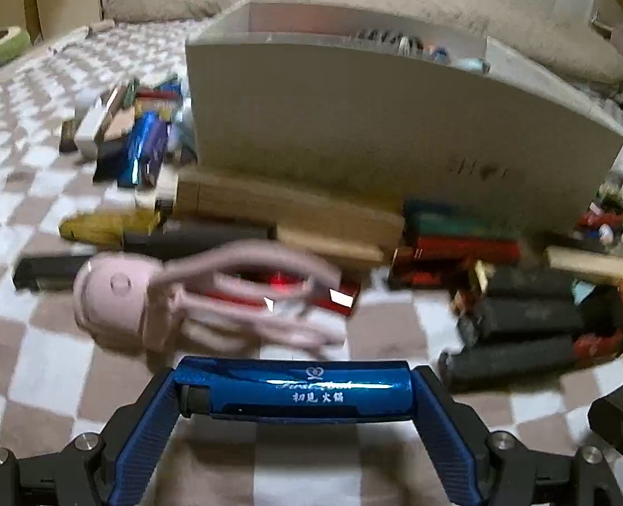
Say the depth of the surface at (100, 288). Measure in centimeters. 11.8 cm.
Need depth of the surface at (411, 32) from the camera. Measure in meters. 0.343 m.
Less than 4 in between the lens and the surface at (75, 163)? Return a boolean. False
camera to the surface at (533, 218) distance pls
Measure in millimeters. 226 mm.
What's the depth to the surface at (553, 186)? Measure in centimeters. 20.3 cm.
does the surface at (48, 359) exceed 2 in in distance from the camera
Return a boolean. True
